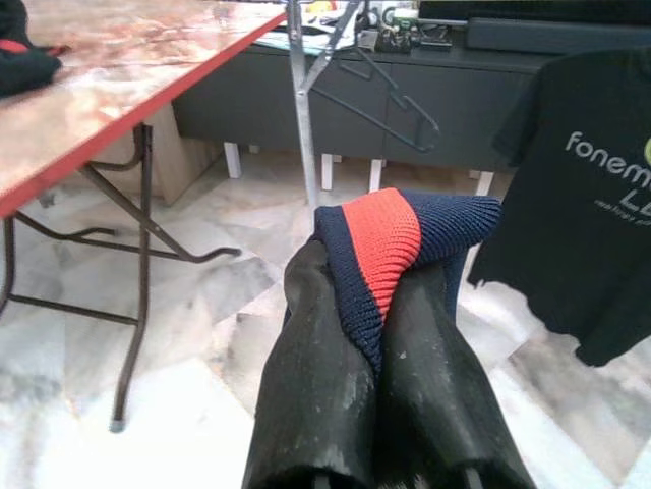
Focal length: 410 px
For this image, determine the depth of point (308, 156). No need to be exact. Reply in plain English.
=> In this image, the depth of point (308, 156) is roughly 69 centimeters.
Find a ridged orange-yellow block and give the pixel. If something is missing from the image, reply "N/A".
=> N/A
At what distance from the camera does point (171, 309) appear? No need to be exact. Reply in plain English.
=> In this image, the depth of point (171, 309) is roughly 112 centimeters.
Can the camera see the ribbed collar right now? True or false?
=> true
